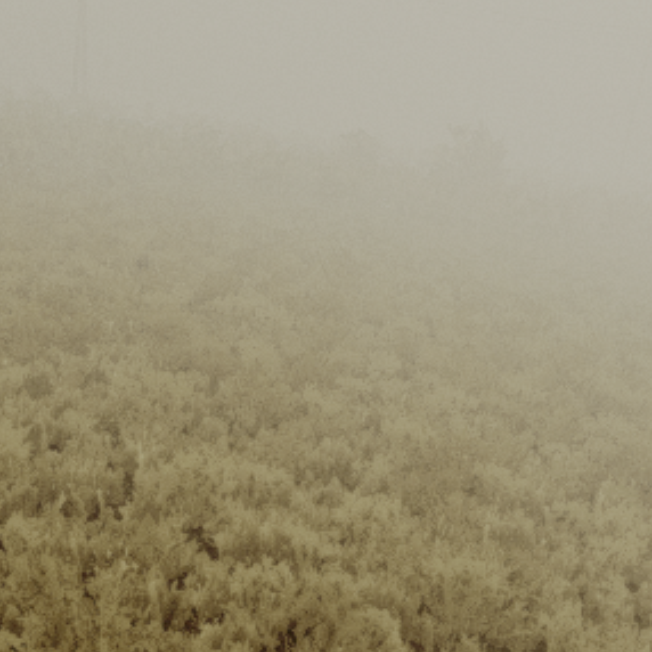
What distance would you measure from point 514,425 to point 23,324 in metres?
6.27

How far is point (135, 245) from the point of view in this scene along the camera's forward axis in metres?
13.7

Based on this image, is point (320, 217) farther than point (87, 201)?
Yes

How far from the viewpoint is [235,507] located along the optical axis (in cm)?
622

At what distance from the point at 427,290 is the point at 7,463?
9953mm

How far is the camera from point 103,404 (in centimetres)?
772

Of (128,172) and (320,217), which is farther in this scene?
(128,172)

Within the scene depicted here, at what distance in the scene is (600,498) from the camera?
748cm

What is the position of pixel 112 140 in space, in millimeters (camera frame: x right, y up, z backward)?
(-7161, 6199, -23872)

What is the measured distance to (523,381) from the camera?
9.75m

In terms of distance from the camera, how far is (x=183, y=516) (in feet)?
20.8

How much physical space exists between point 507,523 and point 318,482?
5.96 feet

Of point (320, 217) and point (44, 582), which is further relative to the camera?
point (320, 217)

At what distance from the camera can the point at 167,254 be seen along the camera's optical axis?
547 inches

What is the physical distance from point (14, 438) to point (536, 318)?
9.94 metres

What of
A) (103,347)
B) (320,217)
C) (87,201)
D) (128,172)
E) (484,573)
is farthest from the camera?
(128,172)

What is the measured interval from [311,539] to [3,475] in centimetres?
283

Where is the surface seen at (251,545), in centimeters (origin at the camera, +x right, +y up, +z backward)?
(-63, -182, -603)

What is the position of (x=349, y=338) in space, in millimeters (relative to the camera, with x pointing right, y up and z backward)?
(318, -179, -10696)

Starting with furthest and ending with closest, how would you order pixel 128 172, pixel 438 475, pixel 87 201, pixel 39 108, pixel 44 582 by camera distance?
pixel 39 108 → pixel 128 172 → pixel 87 201 → pixel 438 475 → pixel 44 582

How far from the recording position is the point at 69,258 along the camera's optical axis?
13.1 meters

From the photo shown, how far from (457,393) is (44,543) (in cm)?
537

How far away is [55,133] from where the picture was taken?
78.2ft
